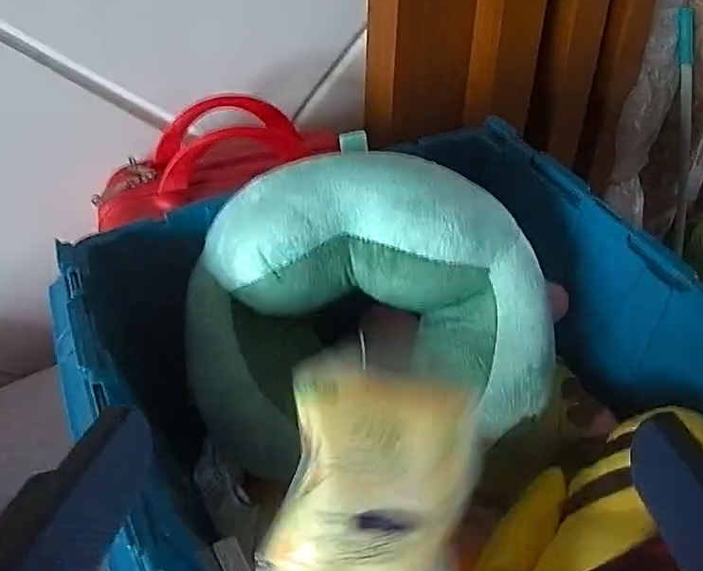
Query: Am I right that pixel <120, 446> is closer to the camera than pixel <226, 22>, or not? Format: JSON
Result: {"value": true}
Query: Estimate the distance from the camera to the blue crate seen at <662, 287>. [cm] Format: JSON
Result: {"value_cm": 39.0}
Query: What's the distance from my viewpoint to pixel <606, 311>, in cm? Format: JSON
Result: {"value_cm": 44.6}
Query: Is pixel <364, 58> in excess of 50 centimetres from the lens? Format: JSON
Result: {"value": true}
Query: Is pixel <322, 346> less than 60 centimetres from the camera? Format: JSON
Result: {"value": true}
